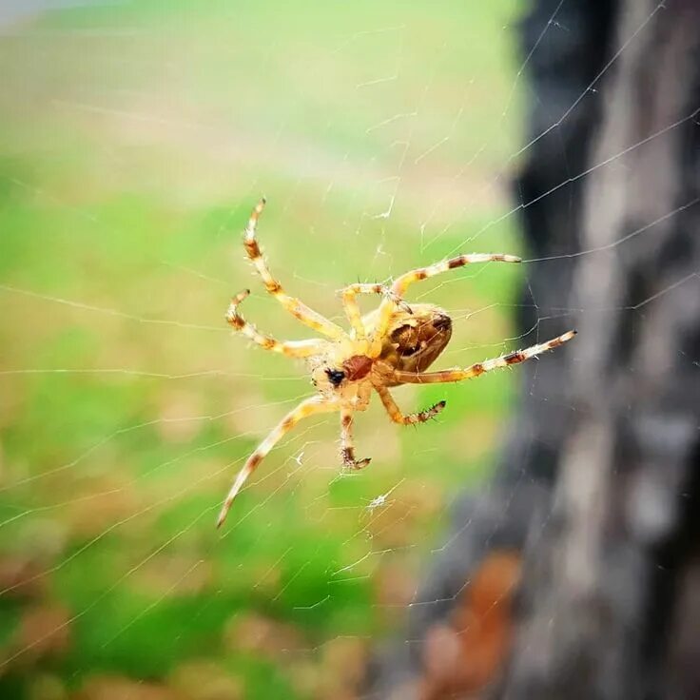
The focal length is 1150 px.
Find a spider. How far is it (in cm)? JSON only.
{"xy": [365, 352], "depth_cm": 9.5}
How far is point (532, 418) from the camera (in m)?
0.113
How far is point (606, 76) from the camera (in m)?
0.097
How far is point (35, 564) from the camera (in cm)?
12.3
